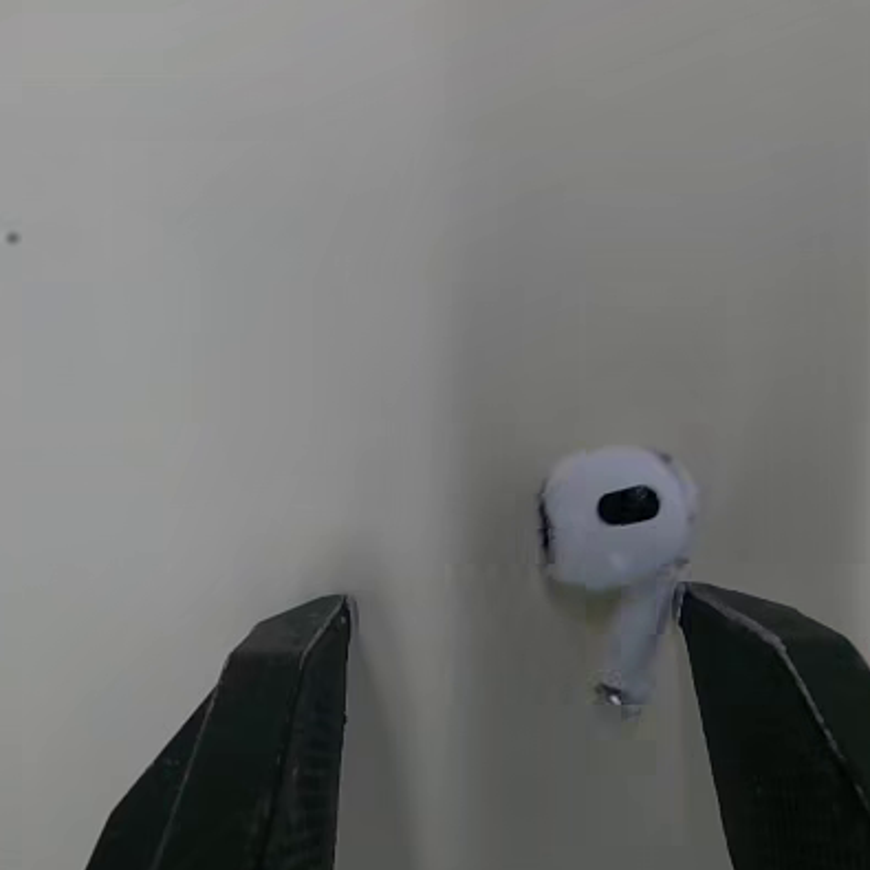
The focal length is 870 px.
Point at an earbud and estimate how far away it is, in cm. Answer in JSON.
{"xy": [617, 507], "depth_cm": 9.8}
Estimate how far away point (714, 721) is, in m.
0.093
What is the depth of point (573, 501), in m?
0.099
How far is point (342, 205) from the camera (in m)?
0.094
